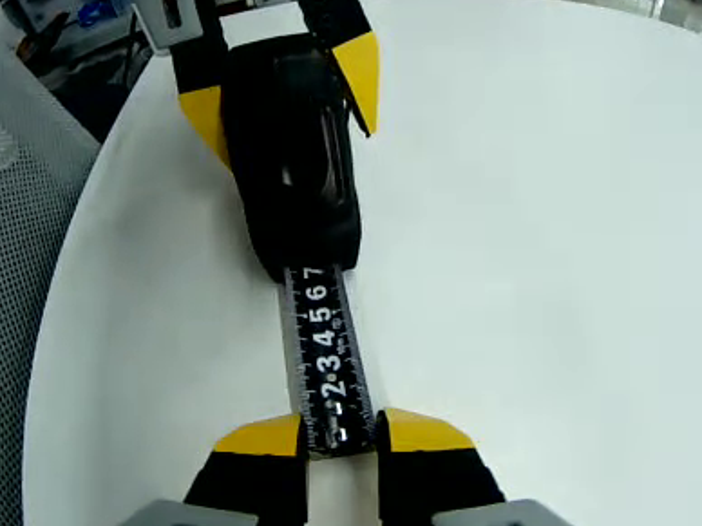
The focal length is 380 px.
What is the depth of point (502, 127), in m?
0.231
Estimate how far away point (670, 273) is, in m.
0.149
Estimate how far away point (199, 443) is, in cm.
11.9
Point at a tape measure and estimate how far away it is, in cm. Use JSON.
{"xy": [337, 411], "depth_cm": 11.3}
